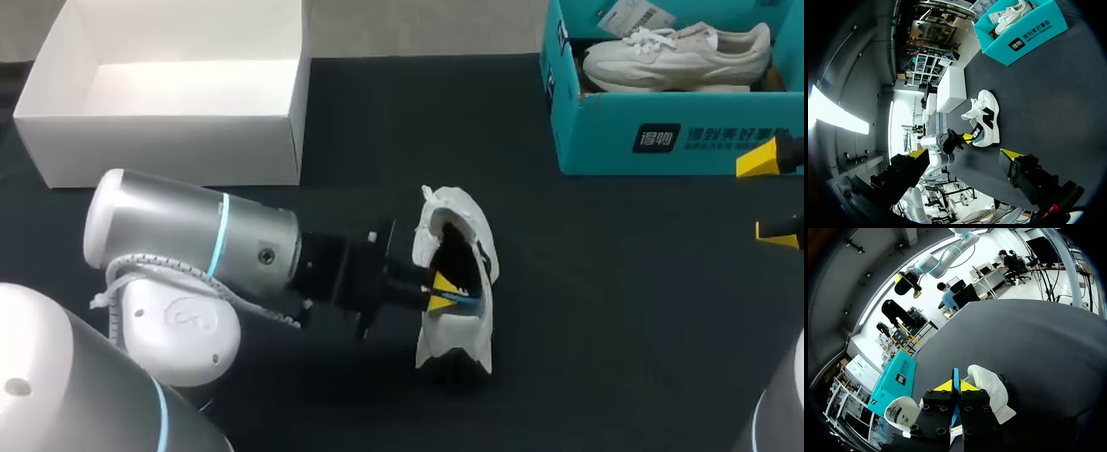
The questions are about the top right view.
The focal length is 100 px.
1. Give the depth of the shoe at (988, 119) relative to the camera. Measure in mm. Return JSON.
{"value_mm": 432}
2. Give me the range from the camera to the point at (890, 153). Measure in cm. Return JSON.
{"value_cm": 343.8}
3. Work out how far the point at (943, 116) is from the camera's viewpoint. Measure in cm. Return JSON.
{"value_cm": 125.3}
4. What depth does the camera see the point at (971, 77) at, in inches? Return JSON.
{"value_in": 27.4}
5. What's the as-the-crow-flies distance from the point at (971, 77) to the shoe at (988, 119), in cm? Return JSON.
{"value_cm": 40.1}
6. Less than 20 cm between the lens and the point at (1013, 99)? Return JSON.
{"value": false}
